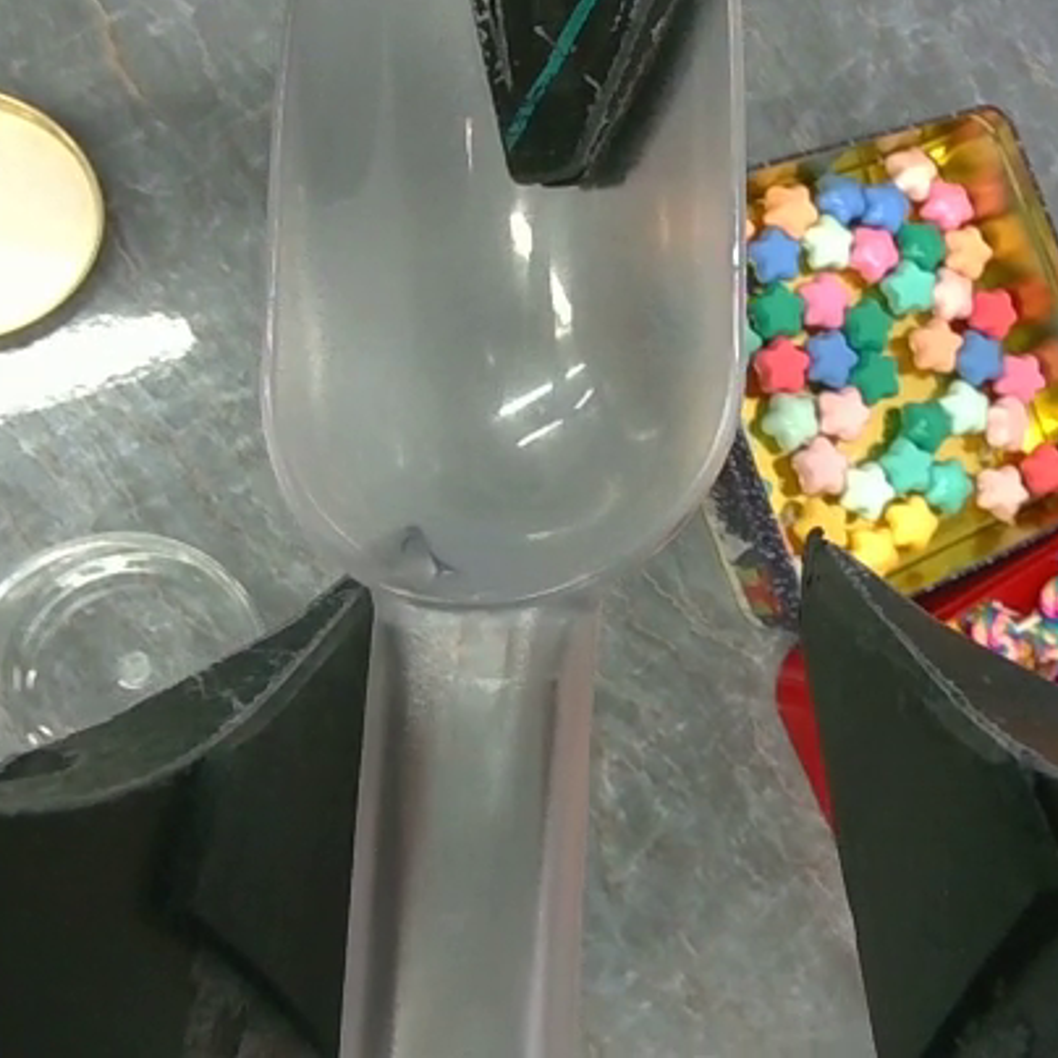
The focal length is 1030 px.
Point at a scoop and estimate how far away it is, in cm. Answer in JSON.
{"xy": [506, 362], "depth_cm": 14.3}
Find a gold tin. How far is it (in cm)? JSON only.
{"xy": [74, 247], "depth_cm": 34.1}
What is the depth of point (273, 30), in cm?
37.8
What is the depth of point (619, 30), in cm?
13.2
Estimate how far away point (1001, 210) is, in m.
0.438
